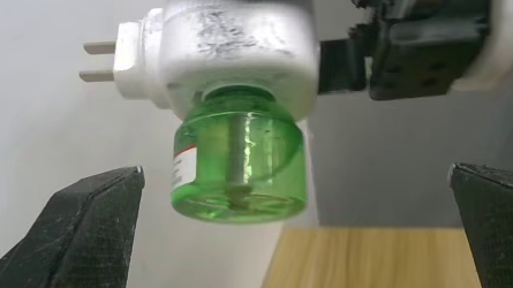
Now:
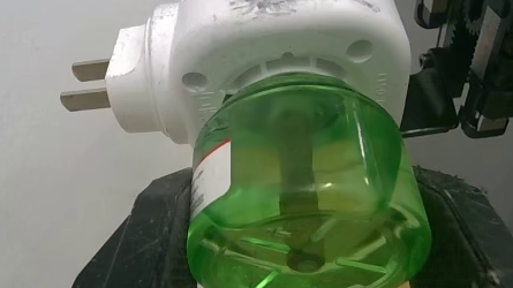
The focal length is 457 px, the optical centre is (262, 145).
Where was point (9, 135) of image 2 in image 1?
[21, 85]
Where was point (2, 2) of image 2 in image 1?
out of view
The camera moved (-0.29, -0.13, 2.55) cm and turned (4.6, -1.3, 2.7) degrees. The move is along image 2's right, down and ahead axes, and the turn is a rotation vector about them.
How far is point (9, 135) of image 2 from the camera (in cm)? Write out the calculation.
Match in image 1: (21, 85)
Lens distortion: small
Corrected for the turn = (21, 85) rotated by (-4.6, 1.3, -2.7) degrees = (34, 133)
Disparity in x = 34 - 9 = 25 px
Pixels from centre = 34 - 262 = -228 px
Depth = (focal length × move right - pixels from centre × move ahead) / disparity = (457 × (-0.29) - (-228) × 2.55) / 25 = (-132.53 - (-581.4)) / 25 = 448.87 / 25 = 18.0 cm
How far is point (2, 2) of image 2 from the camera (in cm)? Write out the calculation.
Match in image 1: out of view, so can't triangulate
Depth ≈ 18.1 cm
